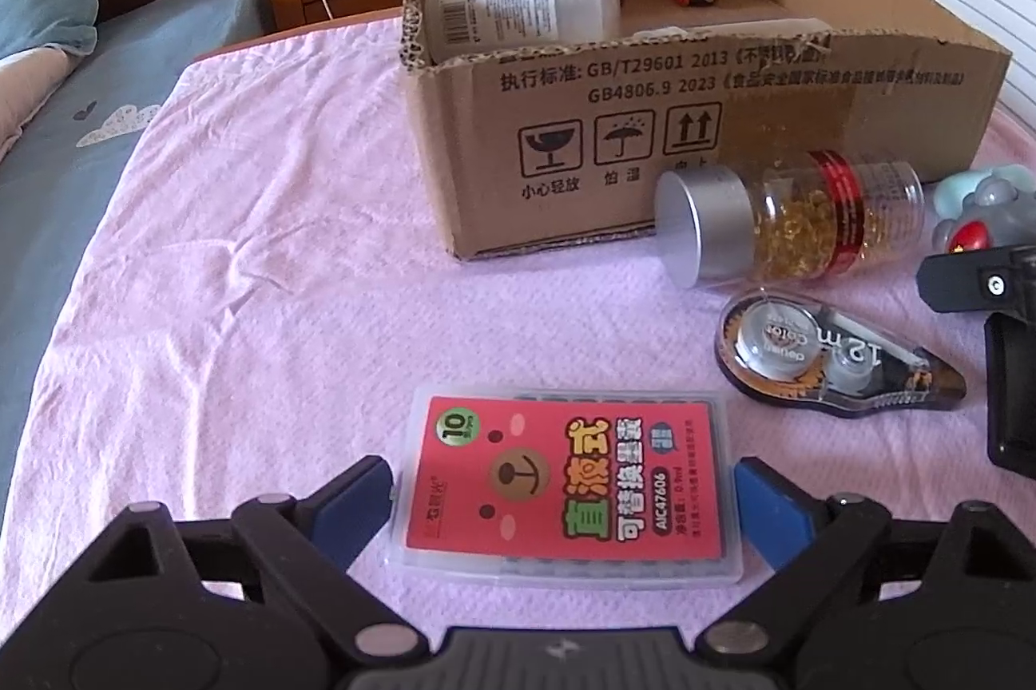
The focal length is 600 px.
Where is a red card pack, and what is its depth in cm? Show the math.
Position in the image: (557, 488)
Opposite edges: (399, 485), (731, 491)
Size in pixels = sqrt((731 - 399)^2 + (491 - 485)^2) = 332 px
Actual size ≈ 8.3 cm
Distance = focal length * actual size / size in pixels = 600 * 8.3 / 332 = 15.0 cm
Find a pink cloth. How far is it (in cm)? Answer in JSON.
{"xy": [264, 297], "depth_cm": 19.7}
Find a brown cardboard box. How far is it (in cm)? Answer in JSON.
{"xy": [903, 81], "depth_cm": 18.5}
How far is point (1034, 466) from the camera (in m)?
0.143
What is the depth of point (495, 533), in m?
0.136
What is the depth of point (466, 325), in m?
0.190
